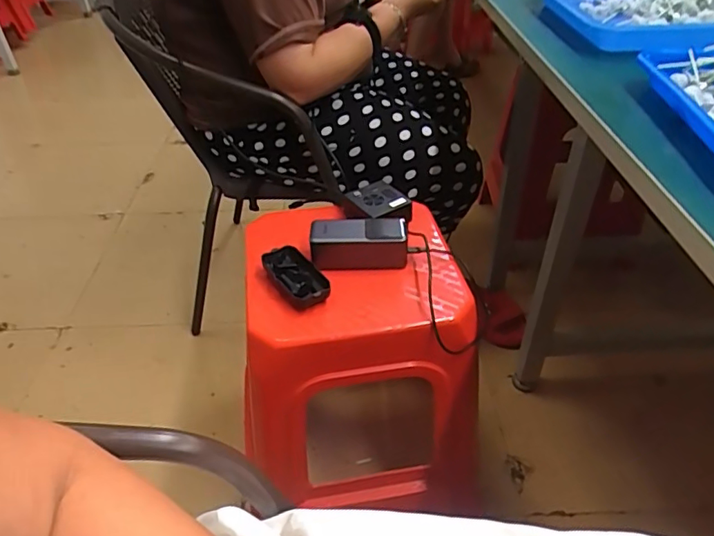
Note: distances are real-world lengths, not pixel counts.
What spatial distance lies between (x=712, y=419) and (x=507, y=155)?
68.1 cm

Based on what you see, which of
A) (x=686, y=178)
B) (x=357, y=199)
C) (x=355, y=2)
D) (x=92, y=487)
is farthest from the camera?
(x=355, y=2)

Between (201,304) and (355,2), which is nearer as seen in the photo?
(355,2)

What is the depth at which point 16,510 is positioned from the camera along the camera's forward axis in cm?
24.6

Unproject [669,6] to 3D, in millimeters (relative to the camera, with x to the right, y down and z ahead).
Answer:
(386, -323, 663)

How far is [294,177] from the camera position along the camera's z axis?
105.9 cm

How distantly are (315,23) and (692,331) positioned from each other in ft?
3.351

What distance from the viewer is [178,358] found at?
4.169 feet

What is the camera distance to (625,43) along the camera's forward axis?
23.23 inches

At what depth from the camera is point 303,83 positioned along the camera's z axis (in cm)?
93.7

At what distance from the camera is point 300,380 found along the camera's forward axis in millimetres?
670

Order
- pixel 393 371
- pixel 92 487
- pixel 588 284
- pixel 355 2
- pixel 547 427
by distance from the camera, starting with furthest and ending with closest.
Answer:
pixel 588 284
pixel 547 427
pixel 355 2
pixel 393 371
pixel 92 487

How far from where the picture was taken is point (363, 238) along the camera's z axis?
2.344 ft

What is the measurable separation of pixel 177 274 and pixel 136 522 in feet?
3.905

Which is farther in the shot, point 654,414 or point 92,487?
point 654,414

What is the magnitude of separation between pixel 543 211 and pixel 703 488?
64.8 centimetres

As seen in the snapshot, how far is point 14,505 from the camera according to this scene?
246mm

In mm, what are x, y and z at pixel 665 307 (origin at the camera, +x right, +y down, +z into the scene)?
(712, 90, 1239)

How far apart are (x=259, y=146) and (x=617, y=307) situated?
2.922 ft

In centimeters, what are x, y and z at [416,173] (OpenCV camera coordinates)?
(11.4, -18.0, 102.3)

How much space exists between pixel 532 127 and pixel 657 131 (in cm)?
72.3

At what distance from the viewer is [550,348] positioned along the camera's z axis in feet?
3.555

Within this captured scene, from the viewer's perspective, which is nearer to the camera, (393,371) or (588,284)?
(393,371)
